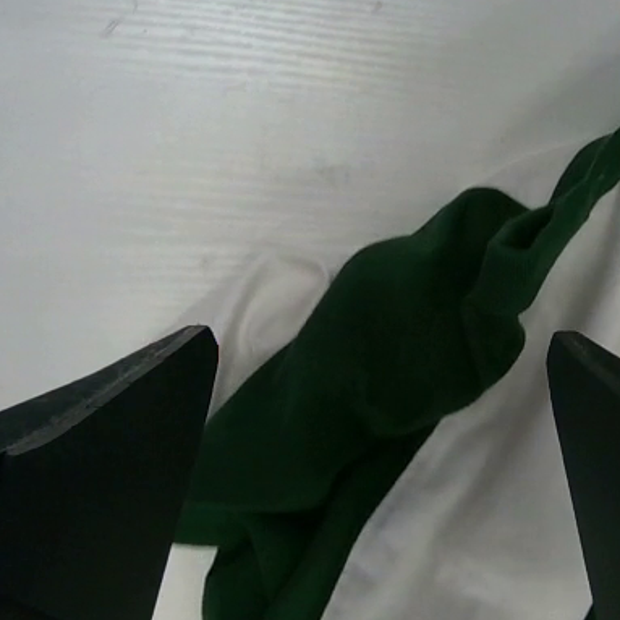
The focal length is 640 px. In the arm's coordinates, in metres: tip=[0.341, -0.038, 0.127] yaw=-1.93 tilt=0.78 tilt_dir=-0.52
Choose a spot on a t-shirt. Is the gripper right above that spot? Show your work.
T-shirt: pixel (424, 311)
Where the gripper would land: (352, 294)
Offset right in the picture ≈ 0.025 m
Offset up in the picture ≈ -0.006 m
Picture right, in the arm's axes = (cos(yaw), sin(yaw)) = (cos(-1.93), sin(-1.93)) = (-0.352, -0.936)
Picture up, in the arm's axes = (-sin(yaw), cos(yaw)) = (0.936, -0.352)
Move = offset right × picture right + offset up × picture up = 0.025 × (-0.352, -0.936) + (-0.006) × (0.936, -0.352) = (-0.014, -0.021) m
New position = tip + move = (0.341, -0.038) + (-0.014, -0.021) = (0.327, -0.059) m
Distance to move = √((-0.014)² + (-0.021)²) = 0.025 m
Lined up (within 0.02 m)? 0.025 ≥ 0.02, so no
